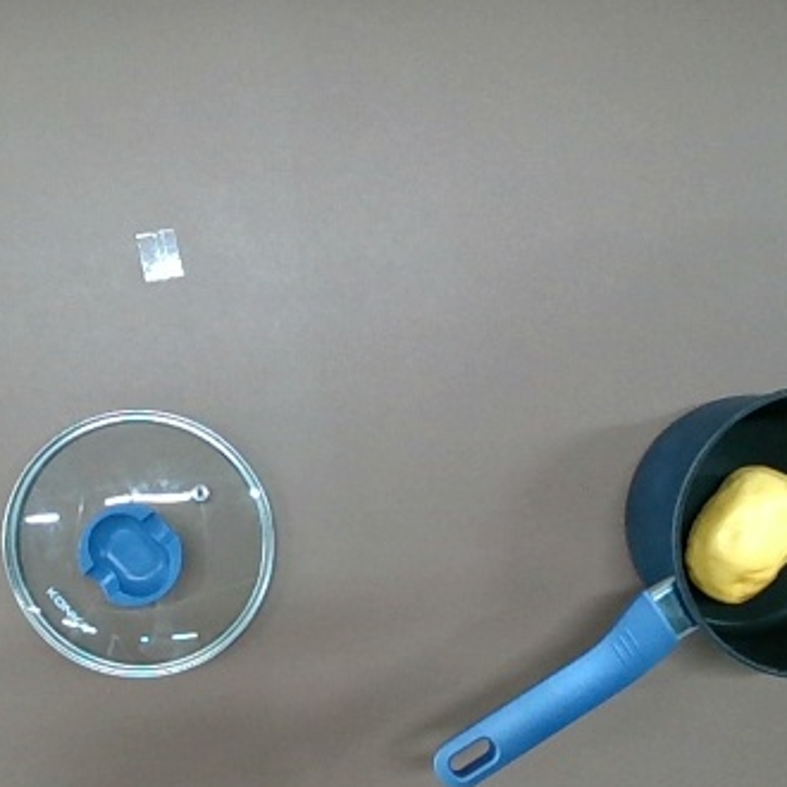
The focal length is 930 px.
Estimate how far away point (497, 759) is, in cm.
50.9
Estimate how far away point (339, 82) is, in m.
0.575
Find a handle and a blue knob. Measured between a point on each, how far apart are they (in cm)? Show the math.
Handle: pixel (657, 621), depth ≈ 52.7 cm
Blue knob: pixel (132, 549), depth ≈ 53.8 cm
Difference across the image ≈ 30.4 cm
Depth difference = 53.8 - 52.7 = 1.1 cm
Total distance = √(difference across the image² + depth difference²) = √(30.4² + 1.1²) = 30.4 cm
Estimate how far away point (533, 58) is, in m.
0.578
